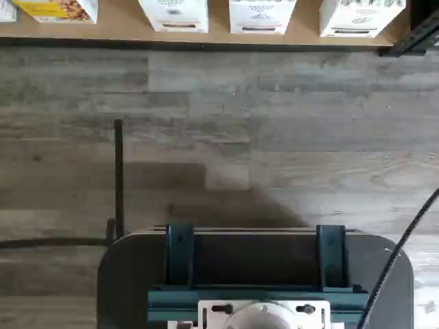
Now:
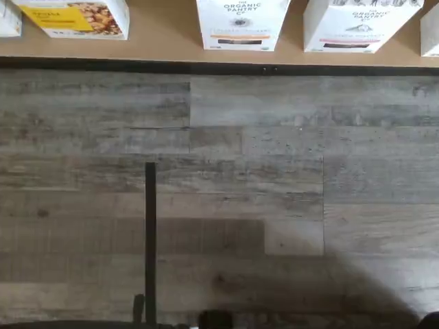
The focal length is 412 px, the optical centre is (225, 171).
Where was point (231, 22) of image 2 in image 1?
[167, 12]
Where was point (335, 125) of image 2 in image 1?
[259, 91]
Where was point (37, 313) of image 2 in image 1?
[34, 232]
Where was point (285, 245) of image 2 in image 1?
[220, 182]
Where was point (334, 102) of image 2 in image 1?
[259, 73]
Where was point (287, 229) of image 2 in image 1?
[222, 170]
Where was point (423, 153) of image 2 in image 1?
[326, 113]
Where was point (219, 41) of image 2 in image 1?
[163, 25]
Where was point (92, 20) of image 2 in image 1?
[67, 10]
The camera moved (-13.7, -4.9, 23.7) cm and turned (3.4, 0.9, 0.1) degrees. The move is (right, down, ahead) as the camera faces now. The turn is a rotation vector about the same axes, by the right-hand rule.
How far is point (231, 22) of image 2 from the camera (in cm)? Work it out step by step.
In image 1: (167, 12)
Lens distortion: small
Corrected for the turn = (167, 12) rotated by (-3.4, -0.9, -0.1) degrees = (161, 39)
Disparity in x = 161 − 231 = -70 px
Pixels from centre = 161 − 225 = -64 px
Depth = (focal length × move right − pixels from centre × move ahead) ÷ disparity = (412 × (-13.7) − (-64) × 23.7) ÷ (-70) = (-5644.4 − (-1516.8)) ÷ (-70) = -4127.6 ÷ (-70) = 59.0 cm
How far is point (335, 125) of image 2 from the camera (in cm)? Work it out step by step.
In image 1: (259, 91)
Lens distortion: small
Corrected for the turn = (259, 91) rotated by (-3.4, -0.9, -0.1) degrees = (252, 116)
Disparity in x = 252 − 335 = -83 px
Pixels from centre = 252 − 225 = 27 px
Depth = (focal length × move right − pixels from centre × move ahead) ÷ disparity = (412 × (-13.7) − 27 × 23.7) ÷ (-83) = (-5644.4 − 639.9) ÷ (-83) = -6284.3 ÷ (-83) = 75.7 cm
